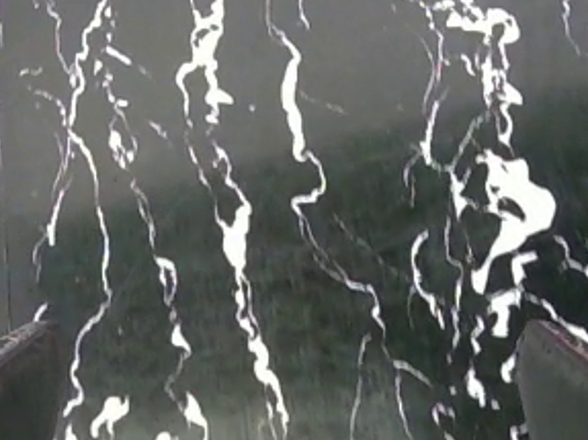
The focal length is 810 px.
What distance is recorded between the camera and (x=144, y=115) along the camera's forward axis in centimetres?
39.6

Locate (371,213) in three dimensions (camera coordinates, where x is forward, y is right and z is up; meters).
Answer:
(0.351, 0.034, 0.003)

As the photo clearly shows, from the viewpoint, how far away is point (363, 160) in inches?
14.04

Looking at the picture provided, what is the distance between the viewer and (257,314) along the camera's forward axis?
0.359 meters

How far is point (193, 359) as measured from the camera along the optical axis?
36.5 cm

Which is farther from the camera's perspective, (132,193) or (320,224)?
(132,193)

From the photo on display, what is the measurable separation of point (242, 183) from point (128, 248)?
0.214ft

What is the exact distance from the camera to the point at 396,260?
343mm

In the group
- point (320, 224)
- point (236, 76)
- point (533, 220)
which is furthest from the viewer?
point (236, 76)

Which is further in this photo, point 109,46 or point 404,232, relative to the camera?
point 109,46

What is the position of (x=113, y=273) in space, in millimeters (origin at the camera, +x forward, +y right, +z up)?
(386, -87, -26)

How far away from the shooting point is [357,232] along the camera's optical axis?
351 millimetres

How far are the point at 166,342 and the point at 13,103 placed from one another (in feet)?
0.516

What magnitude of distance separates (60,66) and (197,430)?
0.200 meters

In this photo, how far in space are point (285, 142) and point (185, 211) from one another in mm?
58

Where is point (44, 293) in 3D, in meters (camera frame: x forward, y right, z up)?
(0.396, -0.124, -0.037)

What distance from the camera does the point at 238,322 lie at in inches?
14.21

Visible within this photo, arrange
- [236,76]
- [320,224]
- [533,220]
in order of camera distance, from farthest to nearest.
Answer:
[236,76] > [320,224] > [533,220]

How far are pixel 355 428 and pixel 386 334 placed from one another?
0.136 ft

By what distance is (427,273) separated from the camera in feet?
1.109

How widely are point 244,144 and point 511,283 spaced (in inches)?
5.38

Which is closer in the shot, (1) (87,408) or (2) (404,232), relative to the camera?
(2) (404,232)

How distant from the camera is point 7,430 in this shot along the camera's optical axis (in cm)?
12.0
